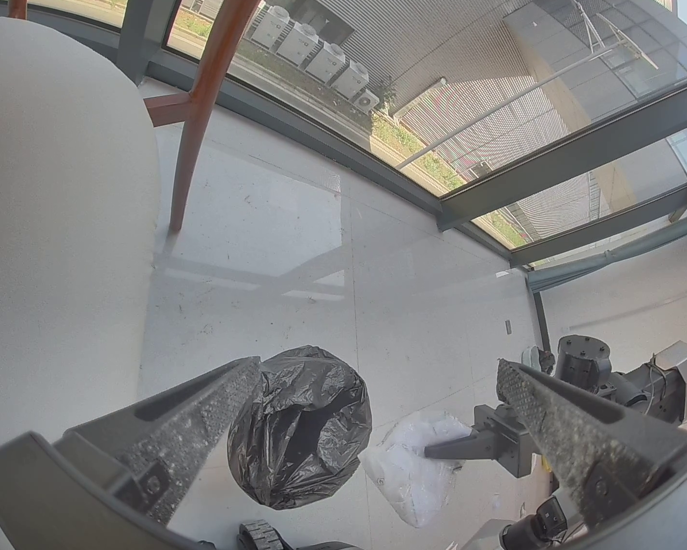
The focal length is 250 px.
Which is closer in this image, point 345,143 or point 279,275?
point 279,275

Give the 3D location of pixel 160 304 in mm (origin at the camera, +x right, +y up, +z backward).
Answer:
(-375, -69, -463)

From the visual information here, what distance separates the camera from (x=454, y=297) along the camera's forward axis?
1287 millimetres

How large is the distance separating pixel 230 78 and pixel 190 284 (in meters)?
0.600

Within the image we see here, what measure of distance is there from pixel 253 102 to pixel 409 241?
836mm

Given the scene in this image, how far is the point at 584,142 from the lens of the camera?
687 mm

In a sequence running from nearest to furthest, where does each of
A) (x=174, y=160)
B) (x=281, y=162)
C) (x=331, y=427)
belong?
(x=331, y=427) → (x=174, y=160) → (x=281, y=162)

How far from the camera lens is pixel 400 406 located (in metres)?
0.841

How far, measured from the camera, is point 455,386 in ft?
3.673

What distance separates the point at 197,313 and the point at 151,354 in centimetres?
12.9

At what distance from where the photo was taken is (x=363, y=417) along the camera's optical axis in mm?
432

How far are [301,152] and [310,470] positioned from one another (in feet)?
2.780

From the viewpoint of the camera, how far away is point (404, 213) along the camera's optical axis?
3.734ft

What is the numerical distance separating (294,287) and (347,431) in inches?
15.32

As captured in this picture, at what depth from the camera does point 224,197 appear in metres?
0.591

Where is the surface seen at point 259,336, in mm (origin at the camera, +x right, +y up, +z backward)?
(-201, -148, -591)

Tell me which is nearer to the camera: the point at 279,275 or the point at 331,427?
the point at 331,427

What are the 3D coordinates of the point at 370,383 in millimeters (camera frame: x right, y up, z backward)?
(80, -349, -783)

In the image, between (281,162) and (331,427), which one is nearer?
(331,427)

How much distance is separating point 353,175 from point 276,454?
917mm

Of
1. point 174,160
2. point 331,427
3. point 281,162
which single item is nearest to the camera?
point 331,427

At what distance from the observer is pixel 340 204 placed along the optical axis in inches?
34.11

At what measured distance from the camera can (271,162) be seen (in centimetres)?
70.4
